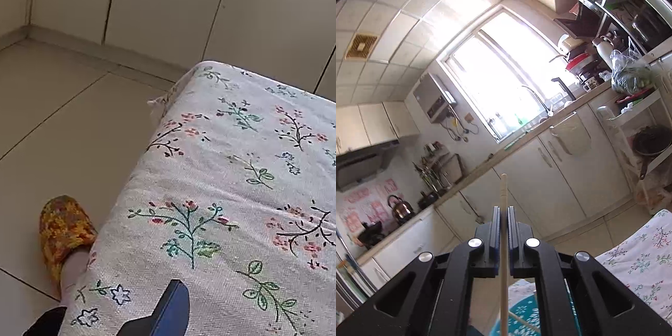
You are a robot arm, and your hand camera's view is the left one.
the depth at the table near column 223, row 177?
22.3 cm
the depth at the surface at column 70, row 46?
127.4 cm
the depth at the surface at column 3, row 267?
61.1 cm
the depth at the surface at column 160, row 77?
121.4 cm
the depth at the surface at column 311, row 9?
88.9 cm
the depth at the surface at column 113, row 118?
102.0 cm
